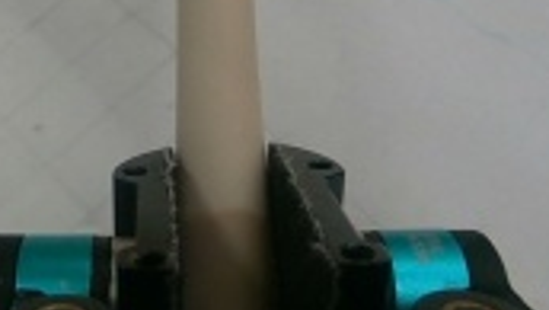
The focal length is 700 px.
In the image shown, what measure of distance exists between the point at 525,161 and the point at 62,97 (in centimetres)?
11.9

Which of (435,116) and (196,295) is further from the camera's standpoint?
(435,116)

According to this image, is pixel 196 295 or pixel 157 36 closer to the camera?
pixel 196 295

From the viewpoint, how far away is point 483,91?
188 mm

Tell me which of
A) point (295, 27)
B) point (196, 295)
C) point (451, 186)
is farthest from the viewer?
point (295, 27)

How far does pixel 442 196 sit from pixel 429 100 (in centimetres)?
2.6

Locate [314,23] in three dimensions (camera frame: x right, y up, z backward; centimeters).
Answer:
(1.0, 3.6, -19.6)

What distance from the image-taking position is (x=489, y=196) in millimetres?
175

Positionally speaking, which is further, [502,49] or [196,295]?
[502,49]

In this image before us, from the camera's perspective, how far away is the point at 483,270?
0.08 m

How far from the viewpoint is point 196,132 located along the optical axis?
4.07 inches

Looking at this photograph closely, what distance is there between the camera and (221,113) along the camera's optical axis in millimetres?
103

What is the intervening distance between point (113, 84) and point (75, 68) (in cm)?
1.3

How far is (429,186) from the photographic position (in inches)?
6.92

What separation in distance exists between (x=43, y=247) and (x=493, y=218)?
4.75 inches

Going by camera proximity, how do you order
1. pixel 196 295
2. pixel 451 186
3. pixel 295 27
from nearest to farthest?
pixel 196 295 < pixel 451 186 < pixel 295 27

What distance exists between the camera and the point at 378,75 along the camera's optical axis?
18.9 cm

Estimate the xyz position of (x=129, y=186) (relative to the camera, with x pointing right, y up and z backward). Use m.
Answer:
(-0.019, -0.004, -0.091)

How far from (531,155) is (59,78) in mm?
123

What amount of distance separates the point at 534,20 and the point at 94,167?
0.12 metres

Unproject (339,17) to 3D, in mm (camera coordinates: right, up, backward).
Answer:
(17, 37, -197)

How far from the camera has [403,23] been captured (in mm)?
196

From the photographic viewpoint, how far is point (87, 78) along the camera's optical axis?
0.620 feet
